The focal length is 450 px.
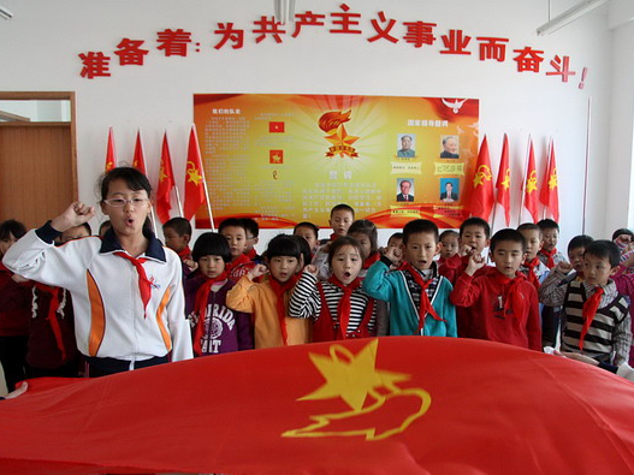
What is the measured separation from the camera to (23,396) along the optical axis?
1.20m

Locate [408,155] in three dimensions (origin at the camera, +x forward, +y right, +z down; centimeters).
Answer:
(467, 95, -84)

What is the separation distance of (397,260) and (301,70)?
8.41 ft

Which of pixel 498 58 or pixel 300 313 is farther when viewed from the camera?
pixel 498 58

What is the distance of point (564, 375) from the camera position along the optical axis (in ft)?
3.63

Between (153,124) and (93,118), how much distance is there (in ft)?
1.83

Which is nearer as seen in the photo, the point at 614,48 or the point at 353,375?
the point at 353,375

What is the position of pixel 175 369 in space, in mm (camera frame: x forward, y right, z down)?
(1254, -389, 363)

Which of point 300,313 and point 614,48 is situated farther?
point 614,48

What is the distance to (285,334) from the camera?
2.12m

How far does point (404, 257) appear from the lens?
227cm

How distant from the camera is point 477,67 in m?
4.61

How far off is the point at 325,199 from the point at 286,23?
1.76 meters

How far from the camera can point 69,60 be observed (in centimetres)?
437

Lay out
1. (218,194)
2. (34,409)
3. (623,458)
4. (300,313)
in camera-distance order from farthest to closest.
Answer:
1. (218,194)
2. (300,313)
3. (34,409)
4. (623,458)

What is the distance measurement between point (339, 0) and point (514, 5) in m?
1.80

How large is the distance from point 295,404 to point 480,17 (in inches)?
184

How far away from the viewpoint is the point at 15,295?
2.20 meters

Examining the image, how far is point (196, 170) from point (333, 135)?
1.40 meters

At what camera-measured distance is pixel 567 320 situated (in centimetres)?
229

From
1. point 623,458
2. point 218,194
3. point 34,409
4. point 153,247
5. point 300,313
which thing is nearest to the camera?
point 623,458

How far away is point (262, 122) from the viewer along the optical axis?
4529 mm

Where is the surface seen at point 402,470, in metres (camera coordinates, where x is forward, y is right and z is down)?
(0.85, 0.16, 0.44)
